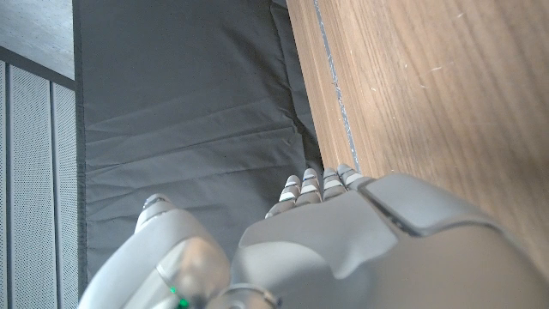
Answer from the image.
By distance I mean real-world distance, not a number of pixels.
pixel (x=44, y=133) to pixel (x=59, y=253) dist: 675 millimeters
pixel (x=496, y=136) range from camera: 102 millimeters
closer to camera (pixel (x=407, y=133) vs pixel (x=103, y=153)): Pixel (x=407, y=133)
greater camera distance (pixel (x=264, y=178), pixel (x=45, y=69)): Pixel (x=45, y=69)
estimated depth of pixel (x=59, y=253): 1136 millimeters
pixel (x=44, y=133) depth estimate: 1170 millimeters
